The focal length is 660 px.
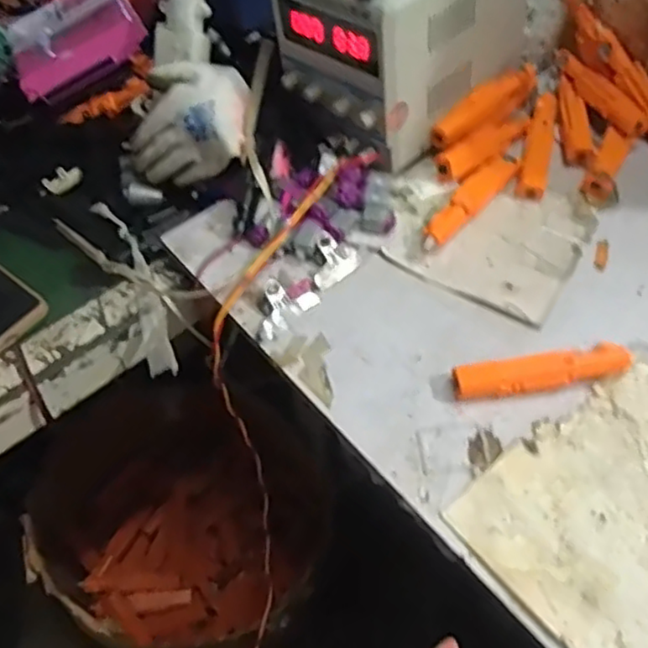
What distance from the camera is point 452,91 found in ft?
1.84

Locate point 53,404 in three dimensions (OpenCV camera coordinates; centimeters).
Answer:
(-20.8, 6.1, 52.0)

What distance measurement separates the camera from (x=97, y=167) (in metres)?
0.63

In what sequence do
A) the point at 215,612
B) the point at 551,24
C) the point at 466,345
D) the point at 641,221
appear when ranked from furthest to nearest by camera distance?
the point at 215,612
the point at 551,24
the point at 641,221
the point at 466,345

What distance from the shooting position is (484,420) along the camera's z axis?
17.81 inches

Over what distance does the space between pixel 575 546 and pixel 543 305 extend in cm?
17.7

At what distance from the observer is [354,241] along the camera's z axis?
1.761ft

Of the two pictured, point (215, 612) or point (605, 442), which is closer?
point (605, 442)

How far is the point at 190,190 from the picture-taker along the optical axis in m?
0.58

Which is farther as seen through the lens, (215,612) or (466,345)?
(215,612)

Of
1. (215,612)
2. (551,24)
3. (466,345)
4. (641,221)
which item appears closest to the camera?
(466,345)

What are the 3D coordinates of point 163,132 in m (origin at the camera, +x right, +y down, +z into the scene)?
(-0.137, -0.164, 0.563)

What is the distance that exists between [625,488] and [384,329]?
0.19 metres

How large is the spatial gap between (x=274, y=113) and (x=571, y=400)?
33.3 centimetres

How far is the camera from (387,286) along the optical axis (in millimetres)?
514

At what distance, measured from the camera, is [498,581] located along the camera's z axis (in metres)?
0.40

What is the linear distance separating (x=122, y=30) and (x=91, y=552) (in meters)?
0.66

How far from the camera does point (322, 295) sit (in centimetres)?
50.9

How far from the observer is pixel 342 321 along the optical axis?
49.2 cm

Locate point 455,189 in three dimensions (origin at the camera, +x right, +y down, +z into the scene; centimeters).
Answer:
(10.9, -11.2, 54.6)

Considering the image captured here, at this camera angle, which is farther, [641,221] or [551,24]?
[551,24]

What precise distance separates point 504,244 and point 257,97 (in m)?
0.24

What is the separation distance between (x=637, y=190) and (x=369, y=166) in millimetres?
229
